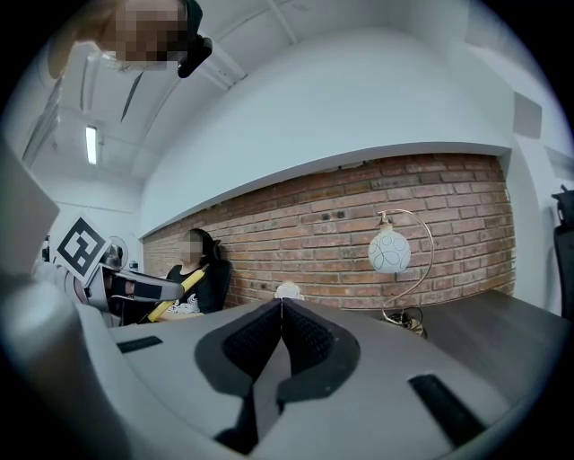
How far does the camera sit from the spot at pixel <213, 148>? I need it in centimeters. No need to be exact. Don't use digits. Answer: eighty-nine centimetres
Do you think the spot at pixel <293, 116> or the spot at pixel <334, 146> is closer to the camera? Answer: the spot at pixel <334, 146>
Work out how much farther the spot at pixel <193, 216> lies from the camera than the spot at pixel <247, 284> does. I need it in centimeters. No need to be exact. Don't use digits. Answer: thirty-six centimetres
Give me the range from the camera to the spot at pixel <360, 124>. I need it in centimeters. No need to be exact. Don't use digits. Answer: forty-four centimetres
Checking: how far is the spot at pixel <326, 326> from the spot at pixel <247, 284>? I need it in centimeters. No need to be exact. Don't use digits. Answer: eighty-three centimetres
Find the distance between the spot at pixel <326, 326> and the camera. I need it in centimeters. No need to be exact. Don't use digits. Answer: six centimetres
